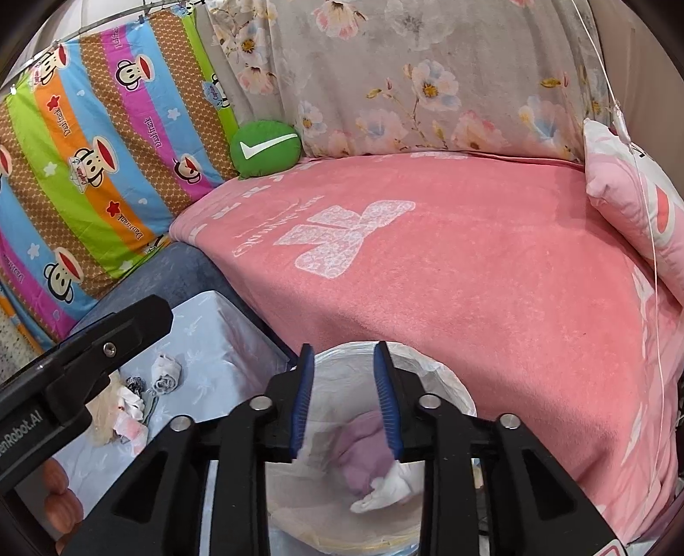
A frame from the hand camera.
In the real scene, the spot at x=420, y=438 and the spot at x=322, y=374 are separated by 291 millimeters, point to point.
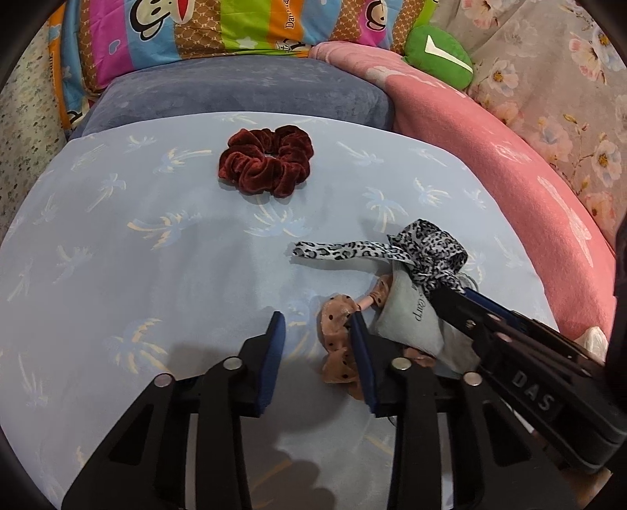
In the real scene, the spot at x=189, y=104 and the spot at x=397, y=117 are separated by 493 millimeters, point to point.
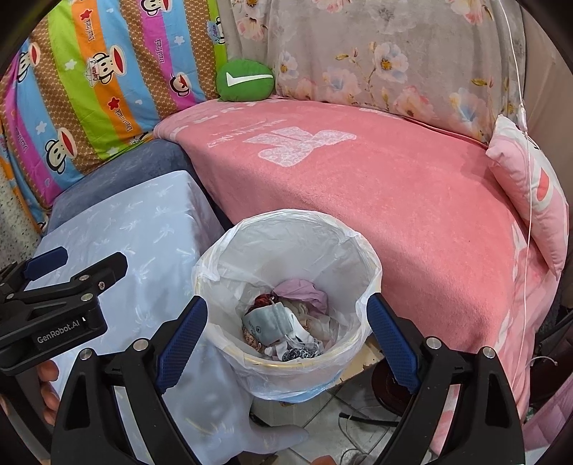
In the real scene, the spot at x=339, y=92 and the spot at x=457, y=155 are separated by 641 millimeters, point to point.
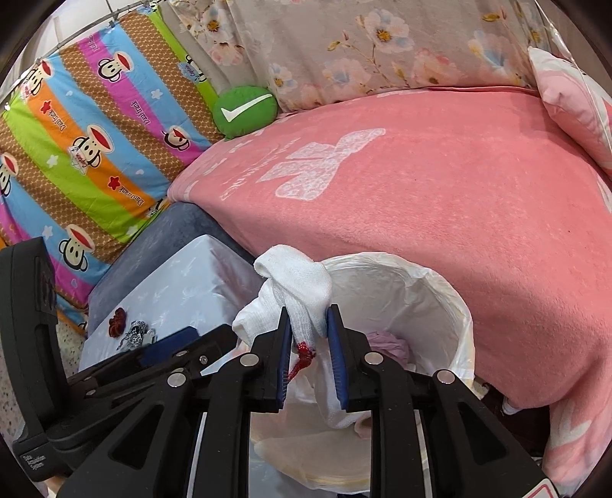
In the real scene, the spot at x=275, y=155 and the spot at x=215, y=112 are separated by 790 millimeters, point to point.
